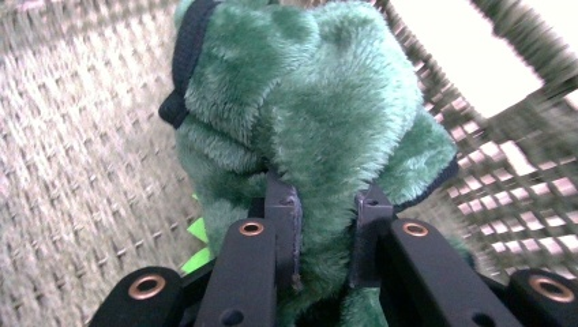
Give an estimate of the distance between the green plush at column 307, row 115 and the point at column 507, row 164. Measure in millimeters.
around 120 mm
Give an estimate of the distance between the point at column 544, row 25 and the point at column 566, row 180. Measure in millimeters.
around 68 mm
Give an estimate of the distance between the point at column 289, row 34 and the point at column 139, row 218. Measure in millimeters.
around 143 mm
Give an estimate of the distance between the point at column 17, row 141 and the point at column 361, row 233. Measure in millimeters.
around 218 mm
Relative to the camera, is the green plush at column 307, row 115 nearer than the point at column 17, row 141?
yes
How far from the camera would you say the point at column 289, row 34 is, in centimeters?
around 9.4 cm
